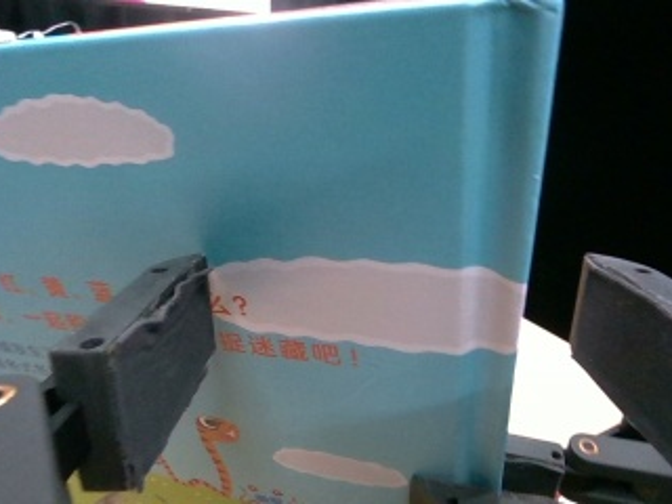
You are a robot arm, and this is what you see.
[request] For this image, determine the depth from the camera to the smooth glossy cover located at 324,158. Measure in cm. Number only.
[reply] 9.2
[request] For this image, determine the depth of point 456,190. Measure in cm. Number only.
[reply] 9.0
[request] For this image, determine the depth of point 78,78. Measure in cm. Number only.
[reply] 10.5
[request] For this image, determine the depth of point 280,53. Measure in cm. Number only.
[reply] 8.9
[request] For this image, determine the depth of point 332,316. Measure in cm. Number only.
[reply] 11.1
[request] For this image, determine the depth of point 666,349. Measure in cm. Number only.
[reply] 7.2
